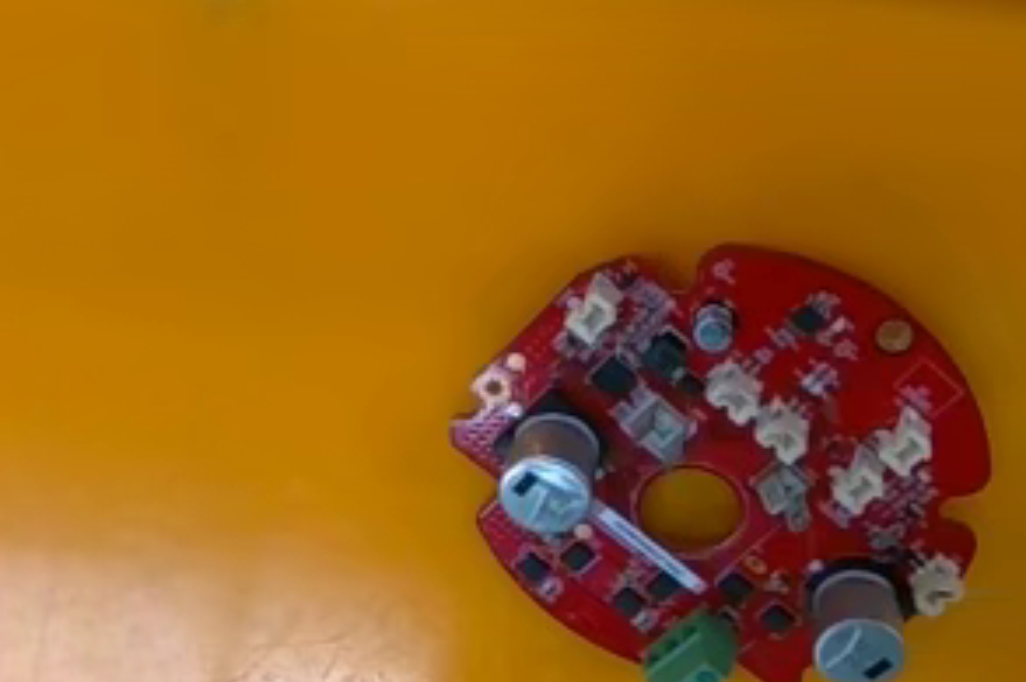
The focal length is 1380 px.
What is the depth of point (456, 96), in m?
0.232
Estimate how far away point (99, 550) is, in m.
0.267
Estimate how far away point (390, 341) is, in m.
0.249
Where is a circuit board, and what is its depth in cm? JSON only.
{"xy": [719, 459], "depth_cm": 24.5}
